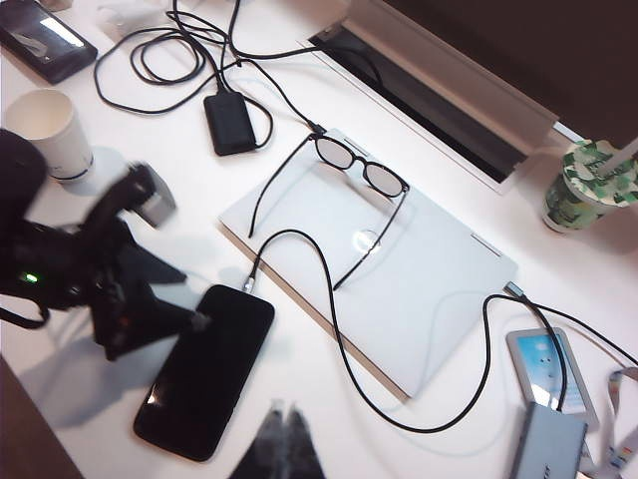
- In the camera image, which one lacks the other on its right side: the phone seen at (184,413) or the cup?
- the phone
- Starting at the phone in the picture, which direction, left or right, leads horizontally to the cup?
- left
